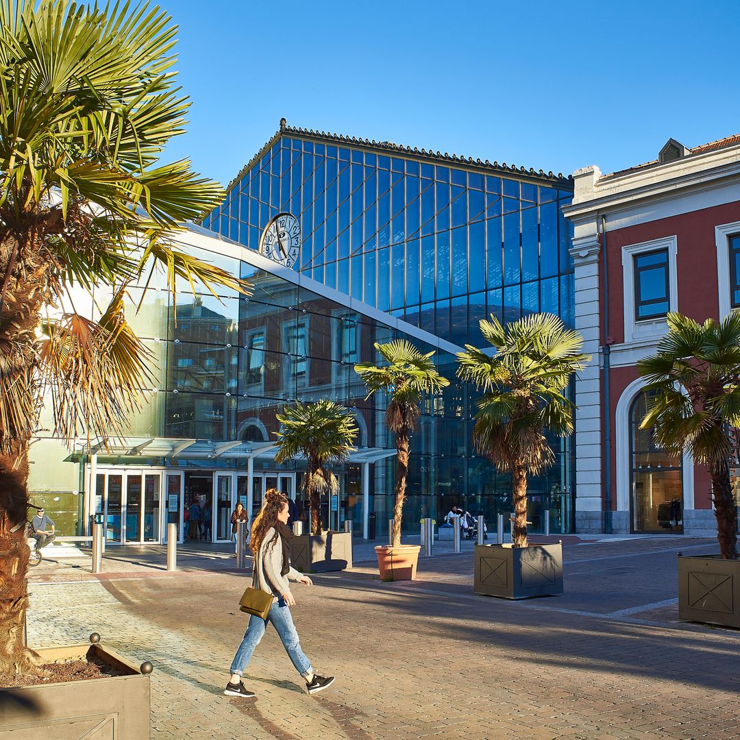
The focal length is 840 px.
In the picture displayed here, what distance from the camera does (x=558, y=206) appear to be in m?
34.2

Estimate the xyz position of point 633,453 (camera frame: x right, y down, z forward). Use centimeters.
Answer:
(950, 300, 3012)

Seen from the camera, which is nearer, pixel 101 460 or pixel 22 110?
pixel 22 110

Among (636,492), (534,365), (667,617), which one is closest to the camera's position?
(667,617)

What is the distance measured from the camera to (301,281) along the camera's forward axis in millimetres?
29078

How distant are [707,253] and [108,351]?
26130 mm

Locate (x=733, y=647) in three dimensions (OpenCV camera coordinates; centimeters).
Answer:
(427, 326, 981)

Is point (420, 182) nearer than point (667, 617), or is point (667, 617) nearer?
point (667, 617)

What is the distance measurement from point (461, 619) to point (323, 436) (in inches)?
334

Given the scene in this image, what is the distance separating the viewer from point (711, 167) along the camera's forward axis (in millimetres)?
28141

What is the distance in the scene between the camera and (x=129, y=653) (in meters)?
9.45

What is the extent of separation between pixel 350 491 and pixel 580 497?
340 inches

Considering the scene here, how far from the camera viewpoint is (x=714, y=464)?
11953 millimetres

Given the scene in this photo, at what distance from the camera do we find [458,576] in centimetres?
1783

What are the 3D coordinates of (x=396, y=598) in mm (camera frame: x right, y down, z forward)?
(456, 3946, 14422)

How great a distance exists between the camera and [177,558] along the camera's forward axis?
22141 mm

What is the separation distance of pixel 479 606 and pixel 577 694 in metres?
5.92

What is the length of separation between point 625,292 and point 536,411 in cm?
1695

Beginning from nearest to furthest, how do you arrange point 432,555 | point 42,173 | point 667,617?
point 42,173
point 667,617
point 432,555

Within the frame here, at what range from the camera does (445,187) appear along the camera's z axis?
39.3 metres

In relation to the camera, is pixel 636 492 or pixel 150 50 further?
pixel 636 492

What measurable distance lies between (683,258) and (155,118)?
25.8 metres

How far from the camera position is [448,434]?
113 feet
